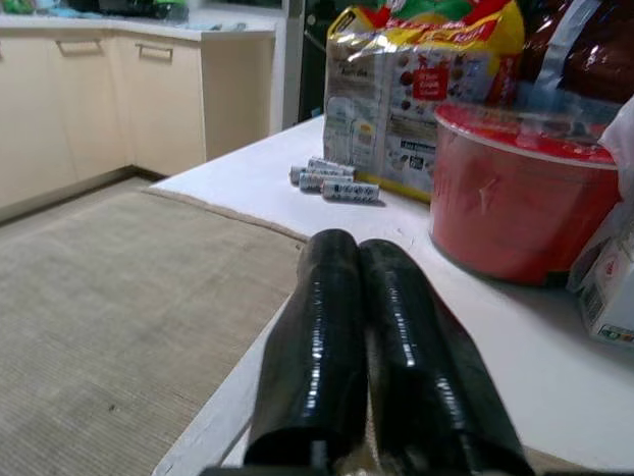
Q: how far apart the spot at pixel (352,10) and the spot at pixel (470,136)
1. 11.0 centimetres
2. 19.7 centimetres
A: 2
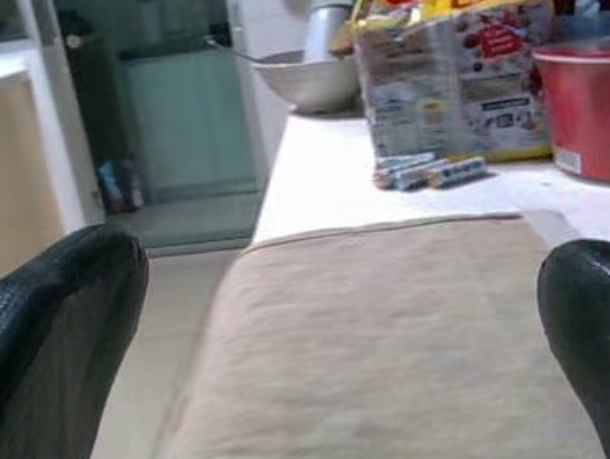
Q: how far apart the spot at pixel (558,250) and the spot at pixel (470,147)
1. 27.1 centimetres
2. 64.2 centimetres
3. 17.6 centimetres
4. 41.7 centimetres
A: 4
